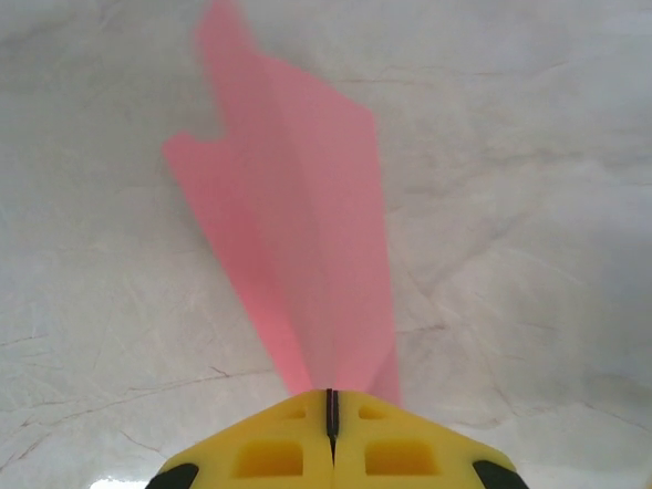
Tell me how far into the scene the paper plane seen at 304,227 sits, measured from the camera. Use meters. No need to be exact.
0.19 meters

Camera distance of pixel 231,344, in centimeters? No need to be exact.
18 centimeters

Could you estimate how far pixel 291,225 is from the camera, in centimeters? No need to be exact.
18 centimeters

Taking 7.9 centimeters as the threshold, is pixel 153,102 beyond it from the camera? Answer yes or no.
Yes

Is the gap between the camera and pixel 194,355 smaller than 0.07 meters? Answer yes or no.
No

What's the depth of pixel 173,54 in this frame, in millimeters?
176 millimeters

